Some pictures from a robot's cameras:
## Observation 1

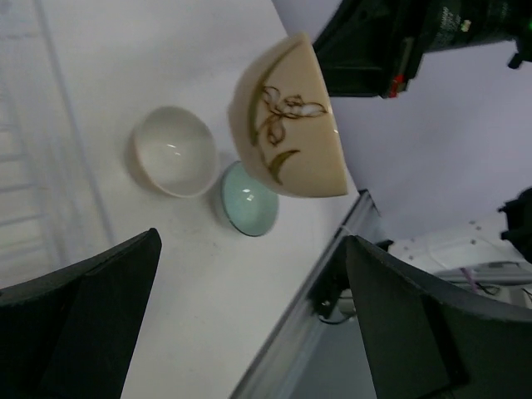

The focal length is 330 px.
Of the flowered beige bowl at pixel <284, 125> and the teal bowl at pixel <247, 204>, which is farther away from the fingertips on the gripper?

the teal bowl

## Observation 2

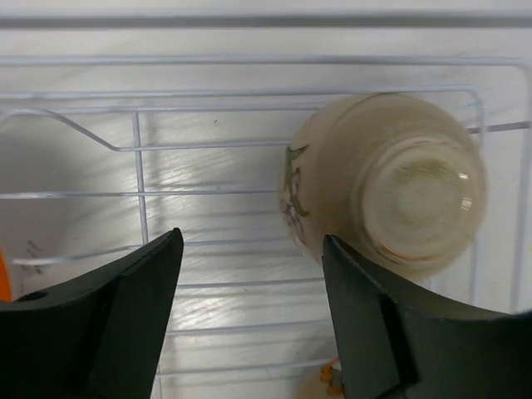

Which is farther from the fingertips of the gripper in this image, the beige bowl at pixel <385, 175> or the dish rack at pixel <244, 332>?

the dish rack

